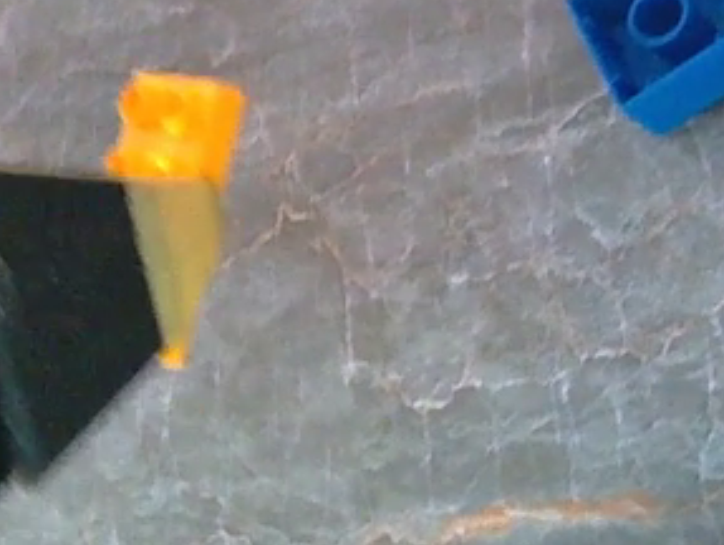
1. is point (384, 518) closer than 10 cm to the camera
no
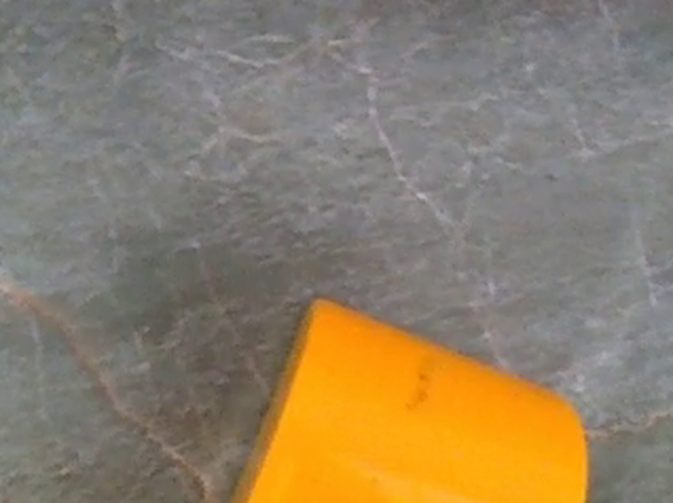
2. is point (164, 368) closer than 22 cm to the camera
yes
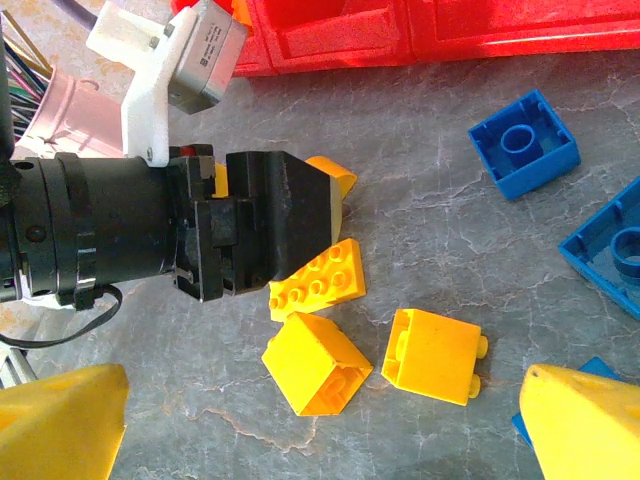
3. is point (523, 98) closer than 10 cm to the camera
no
